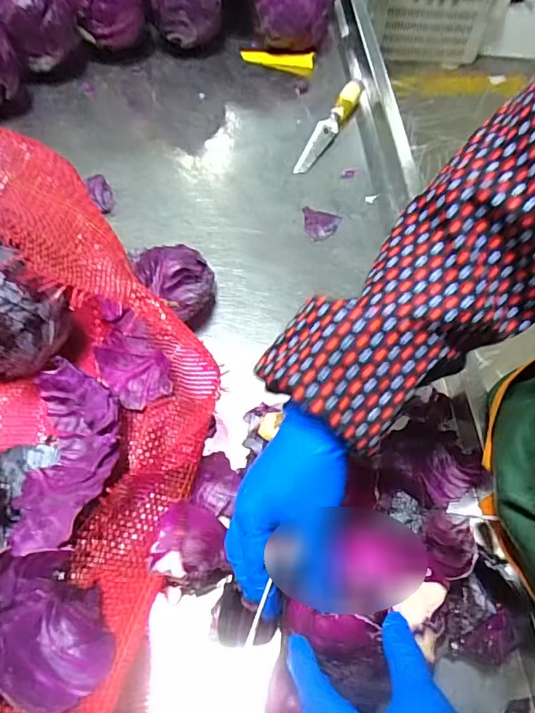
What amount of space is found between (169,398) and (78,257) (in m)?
0.142

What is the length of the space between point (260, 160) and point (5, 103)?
35.4 centimetres

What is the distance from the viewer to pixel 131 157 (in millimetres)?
726

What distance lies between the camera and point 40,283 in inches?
16.97

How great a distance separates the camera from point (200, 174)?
2.261 ft

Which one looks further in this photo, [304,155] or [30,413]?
[304,155]

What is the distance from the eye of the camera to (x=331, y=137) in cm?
74.4

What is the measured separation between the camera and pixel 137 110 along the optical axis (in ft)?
2.647

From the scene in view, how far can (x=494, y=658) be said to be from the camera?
336mm

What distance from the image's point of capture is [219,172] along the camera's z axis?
692 mm

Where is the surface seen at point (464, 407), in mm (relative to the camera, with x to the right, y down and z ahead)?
(202, 55, 488)

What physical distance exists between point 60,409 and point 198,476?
15.0 cm

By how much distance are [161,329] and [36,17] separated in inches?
23.02

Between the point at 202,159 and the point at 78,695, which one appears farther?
the point at 202,159

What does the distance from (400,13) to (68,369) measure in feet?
8.535

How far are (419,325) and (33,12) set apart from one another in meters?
0.742

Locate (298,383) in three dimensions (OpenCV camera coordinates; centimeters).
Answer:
(1.7, 1.7, 26.6)

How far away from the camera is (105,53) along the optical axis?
0.837 m

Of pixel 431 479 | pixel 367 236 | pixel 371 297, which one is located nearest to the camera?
pixel 371 297

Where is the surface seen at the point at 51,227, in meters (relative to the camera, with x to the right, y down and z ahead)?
(-0.180, -0.102, 0.441)

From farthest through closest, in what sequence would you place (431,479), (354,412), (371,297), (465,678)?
(431,479) → (465,678) → (371,297) → (354,412)

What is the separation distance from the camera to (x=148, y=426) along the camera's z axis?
45.2 centimetres

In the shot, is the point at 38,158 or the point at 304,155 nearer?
the point at 38,158
